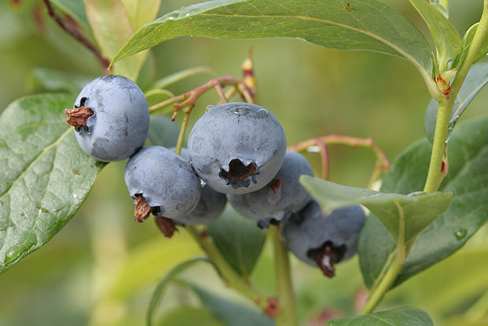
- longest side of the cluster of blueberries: 2.0 inches.
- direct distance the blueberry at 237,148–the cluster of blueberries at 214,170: 0.2 inches.
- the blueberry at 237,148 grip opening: 0.6 inches.
